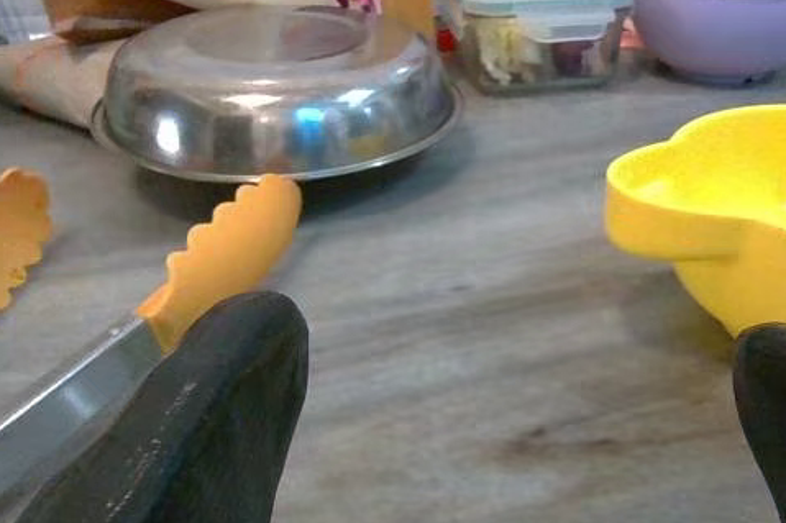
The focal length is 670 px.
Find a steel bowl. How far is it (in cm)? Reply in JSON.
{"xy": [233, 92], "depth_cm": 27.4}
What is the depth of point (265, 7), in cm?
35.2
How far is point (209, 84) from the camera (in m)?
0.277
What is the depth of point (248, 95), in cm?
27.4
